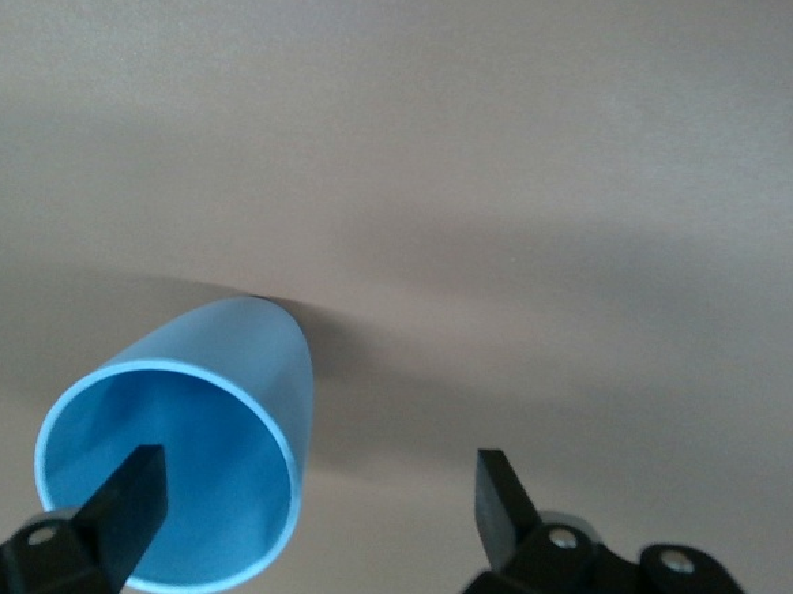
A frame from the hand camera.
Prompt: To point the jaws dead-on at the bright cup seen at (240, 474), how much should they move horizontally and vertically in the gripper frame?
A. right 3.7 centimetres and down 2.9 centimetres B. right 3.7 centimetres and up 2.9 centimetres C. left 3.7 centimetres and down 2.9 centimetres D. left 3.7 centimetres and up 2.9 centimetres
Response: C.

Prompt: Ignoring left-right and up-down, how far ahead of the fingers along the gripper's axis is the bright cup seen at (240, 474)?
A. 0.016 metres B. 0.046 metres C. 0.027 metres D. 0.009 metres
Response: B.

